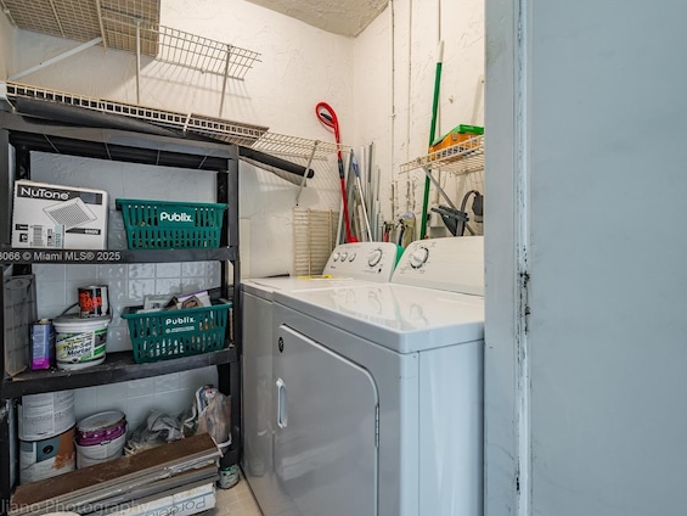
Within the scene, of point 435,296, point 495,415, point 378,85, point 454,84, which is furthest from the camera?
point 378,85

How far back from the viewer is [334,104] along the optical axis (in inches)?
99.8

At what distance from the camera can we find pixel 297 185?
7.76ft

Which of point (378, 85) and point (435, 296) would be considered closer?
point (435, 296)

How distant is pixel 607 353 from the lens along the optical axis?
0.54 meters

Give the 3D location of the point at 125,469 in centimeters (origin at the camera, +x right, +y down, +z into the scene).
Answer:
(-91, 89, 146)

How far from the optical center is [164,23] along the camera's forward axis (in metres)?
1.99

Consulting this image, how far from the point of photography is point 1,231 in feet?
4.40

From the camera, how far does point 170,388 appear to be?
198cm

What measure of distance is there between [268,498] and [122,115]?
71.5 inches

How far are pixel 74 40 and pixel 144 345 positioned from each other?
1.62 meters

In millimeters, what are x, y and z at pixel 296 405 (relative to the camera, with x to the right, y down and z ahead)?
(-153, 484, 1118)

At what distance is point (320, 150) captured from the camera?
7.75ft

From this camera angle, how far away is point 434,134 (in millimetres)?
1799

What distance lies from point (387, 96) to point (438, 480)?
7.16ft

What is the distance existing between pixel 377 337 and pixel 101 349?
1497 millimetres

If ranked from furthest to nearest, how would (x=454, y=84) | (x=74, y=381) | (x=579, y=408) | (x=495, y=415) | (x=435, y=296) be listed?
1. (x=454, y=84)
2. (x=74, y=381)
3. (x=435, y=296)
4. (x=495, y=415)
5. (x=579, y=408)

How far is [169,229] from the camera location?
5.30 ft

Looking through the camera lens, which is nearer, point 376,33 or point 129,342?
point 129,342

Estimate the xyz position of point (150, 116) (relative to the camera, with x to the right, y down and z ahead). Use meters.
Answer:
(-0.94, -0.69, 1.68)

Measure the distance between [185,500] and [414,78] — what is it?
2.45 m

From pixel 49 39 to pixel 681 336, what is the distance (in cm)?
266

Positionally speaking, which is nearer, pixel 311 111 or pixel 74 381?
pixel 74 381
